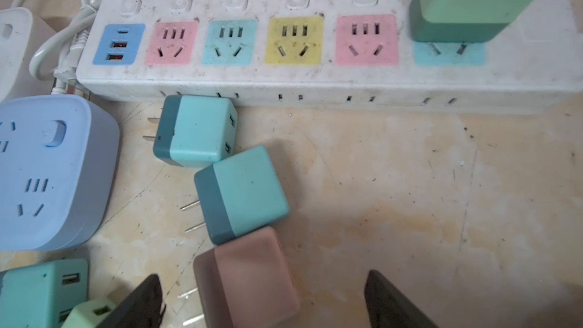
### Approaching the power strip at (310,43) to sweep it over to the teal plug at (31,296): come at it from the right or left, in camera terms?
right

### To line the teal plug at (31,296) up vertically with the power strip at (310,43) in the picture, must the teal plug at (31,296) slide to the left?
no

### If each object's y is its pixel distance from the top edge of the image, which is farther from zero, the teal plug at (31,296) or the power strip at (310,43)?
the teal plug

